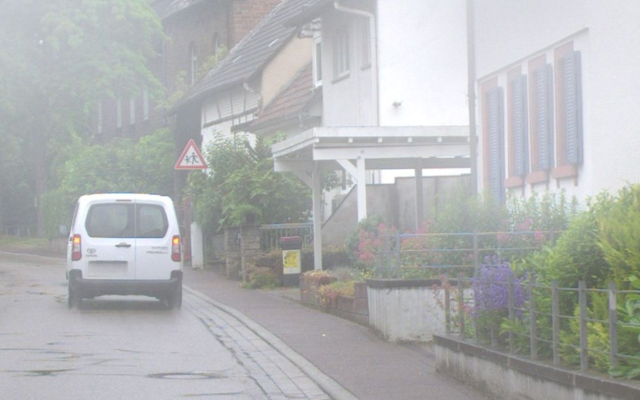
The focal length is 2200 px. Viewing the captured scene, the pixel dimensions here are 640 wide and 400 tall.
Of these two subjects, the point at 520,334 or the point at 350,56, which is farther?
the point at 350,56

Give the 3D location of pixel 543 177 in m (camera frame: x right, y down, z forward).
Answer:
(3.09, -0.31, 30.62)

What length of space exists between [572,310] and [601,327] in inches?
25.2

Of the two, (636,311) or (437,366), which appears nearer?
(636,311)

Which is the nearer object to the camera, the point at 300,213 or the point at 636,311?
the point at 636,311

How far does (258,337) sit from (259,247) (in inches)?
731

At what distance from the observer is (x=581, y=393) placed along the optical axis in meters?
13.5

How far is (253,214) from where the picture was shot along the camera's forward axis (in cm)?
4237

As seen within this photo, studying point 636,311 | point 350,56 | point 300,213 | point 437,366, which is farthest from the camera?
point 350,56

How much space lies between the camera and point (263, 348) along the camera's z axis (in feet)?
83.2

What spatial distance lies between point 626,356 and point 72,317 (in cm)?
1906

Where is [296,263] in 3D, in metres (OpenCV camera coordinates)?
(-0.43, 1.18, 41.32)

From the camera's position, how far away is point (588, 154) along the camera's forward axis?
27.6 m

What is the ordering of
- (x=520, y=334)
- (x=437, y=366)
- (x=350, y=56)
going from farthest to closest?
(x=350, y=56) → (x=437, y=366) → (x=520, y=334)

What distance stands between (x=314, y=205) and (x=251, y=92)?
16736mm

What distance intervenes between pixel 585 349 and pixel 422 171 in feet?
87.4

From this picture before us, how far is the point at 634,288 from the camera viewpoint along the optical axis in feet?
45.3

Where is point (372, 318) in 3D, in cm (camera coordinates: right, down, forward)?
(68, 153, 2866)

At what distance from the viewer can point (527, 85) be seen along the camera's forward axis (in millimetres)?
32113

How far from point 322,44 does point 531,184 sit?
28.1 m

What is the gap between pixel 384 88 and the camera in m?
46.9

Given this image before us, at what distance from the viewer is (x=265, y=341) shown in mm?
26847

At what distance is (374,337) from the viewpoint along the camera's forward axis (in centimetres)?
2560
